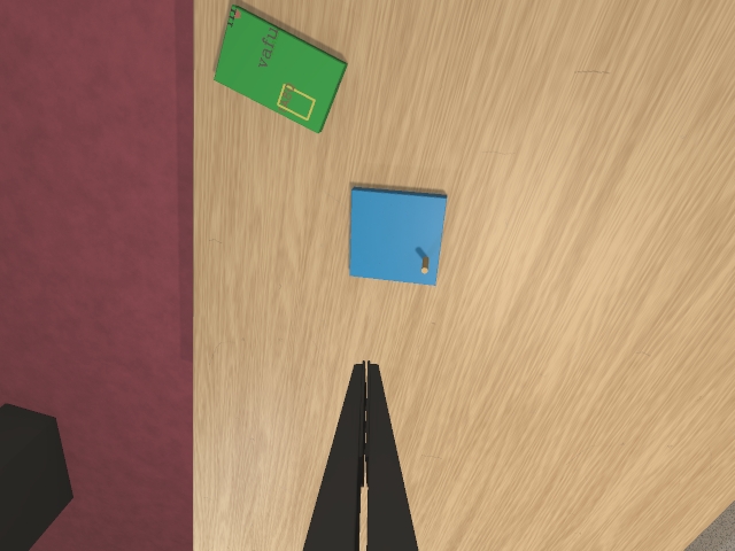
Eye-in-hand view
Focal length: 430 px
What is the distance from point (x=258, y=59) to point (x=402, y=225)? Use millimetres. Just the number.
163
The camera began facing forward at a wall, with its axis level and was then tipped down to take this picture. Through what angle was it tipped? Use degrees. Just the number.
61
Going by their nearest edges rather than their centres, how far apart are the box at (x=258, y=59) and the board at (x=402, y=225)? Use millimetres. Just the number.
50
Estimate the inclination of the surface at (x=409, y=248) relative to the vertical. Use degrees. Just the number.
90
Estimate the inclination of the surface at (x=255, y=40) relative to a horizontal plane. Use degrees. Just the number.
0
